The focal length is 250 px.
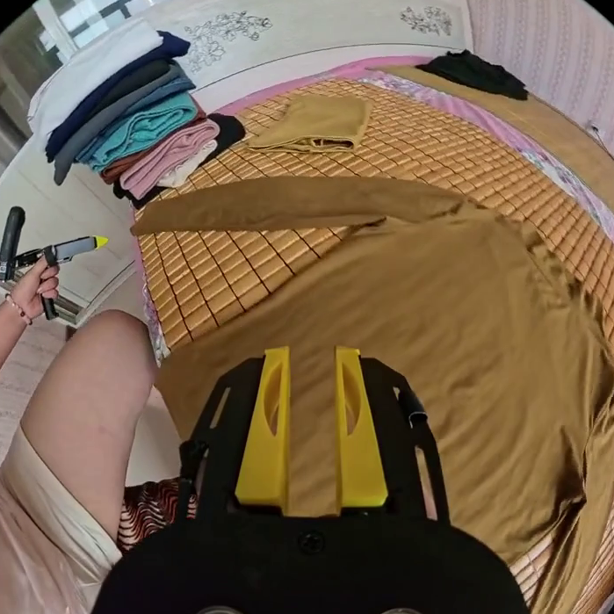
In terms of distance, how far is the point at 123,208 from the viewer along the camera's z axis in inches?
34.35

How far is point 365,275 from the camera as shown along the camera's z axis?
11.22 inches

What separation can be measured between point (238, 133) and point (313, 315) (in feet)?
1.644

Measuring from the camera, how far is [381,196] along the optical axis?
345mm

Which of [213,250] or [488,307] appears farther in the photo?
[213,250]

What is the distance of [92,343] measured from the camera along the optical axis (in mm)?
268

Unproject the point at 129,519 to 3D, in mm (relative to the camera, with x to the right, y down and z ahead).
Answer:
(-279, 303, 220)

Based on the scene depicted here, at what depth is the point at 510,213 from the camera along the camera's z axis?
0.302 m

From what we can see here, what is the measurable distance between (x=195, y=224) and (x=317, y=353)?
0.311 meters

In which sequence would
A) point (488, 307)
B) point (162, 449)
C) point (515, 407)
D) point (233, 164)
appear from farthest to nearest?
point (162, 449)
point (233, 164)
point (488, 307)
point (515, 407)

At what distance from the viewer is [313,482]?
0.643 feet

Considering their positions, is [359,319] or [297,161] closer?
[359,319]

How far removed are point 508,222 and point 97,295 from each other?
1.636 meters

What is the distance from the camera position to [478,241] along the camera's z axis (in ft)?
0.946

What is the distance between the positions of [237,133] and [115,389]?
566mm

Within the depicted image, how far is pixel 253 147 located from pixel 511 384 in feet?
1.899

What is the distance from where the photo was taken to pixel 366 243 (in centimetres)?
30.7

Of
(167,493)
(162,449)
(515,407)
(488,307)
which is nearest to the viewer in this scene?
(515,407)

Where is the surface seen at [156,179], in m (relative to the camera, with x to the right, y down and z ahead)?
(-0.316, -0.282, 0.442)

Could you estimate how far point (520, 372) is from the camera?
207 mm

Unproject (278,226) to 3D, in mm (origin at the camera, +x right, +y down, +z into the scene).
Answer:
(-42, -117, 348)

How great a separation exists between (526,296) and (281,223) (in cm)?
34.9

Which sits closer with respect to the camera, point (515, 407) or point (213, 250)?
point (515, 407)
